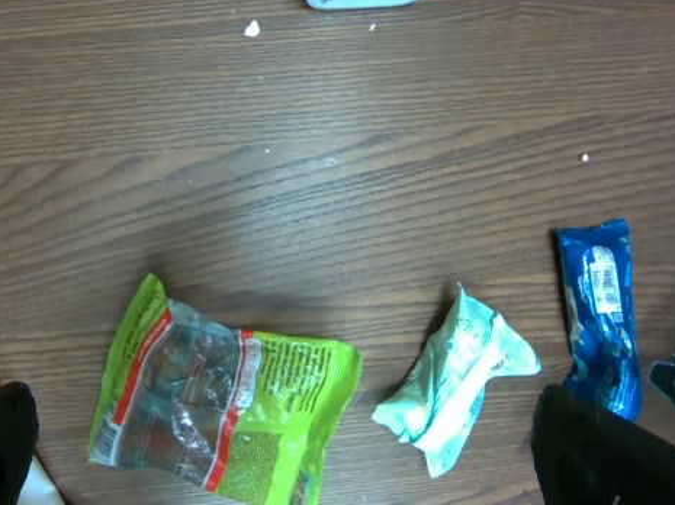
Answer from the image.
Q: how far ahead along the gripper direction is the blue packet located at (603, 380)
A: about 193 mm
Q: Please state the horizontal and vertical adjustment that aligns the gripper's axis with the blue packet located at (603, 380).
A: right: 238 mm / down: 167 mm
